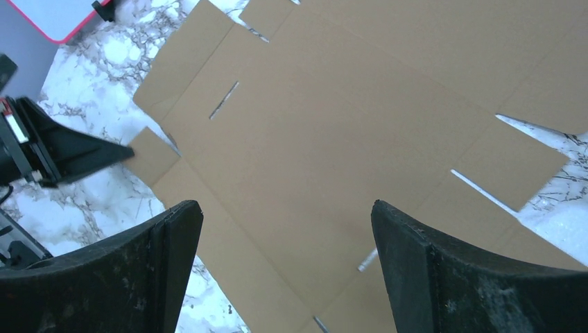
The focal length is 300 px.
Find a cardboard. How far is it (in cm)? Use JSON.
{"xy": [362, 103], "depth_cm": 30.5}
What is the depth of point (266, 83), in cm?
36.1
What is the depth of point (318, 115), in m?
0.323
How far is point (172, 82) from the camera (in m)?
0.435
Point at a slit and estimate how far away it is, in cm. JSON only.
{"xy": [213, 114], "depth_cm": 38.8}
